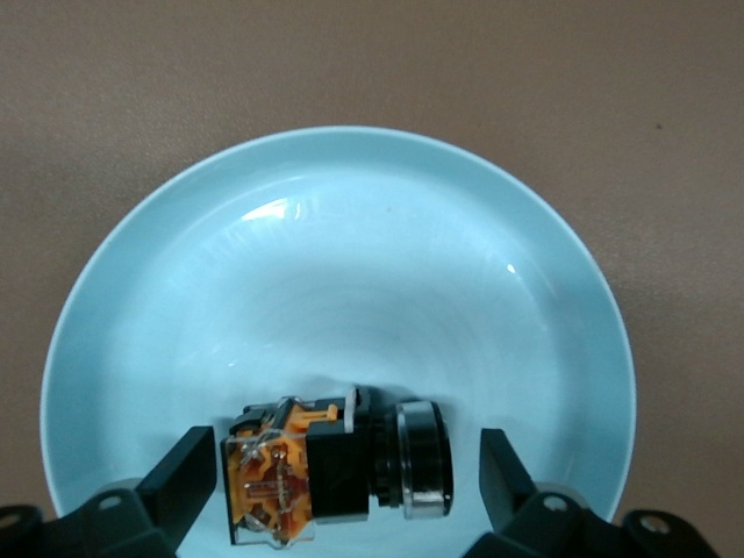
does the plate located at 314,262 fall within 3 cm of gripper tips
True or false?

false

